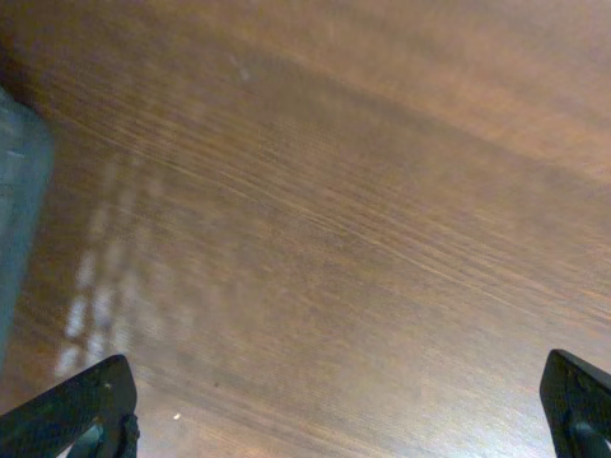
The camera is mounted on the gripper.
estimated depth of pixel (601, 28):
26.6 centimeters.
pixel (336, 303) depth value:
30.0 centimeters.
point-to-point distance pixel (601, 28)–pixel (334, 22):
18.5 centimeters.
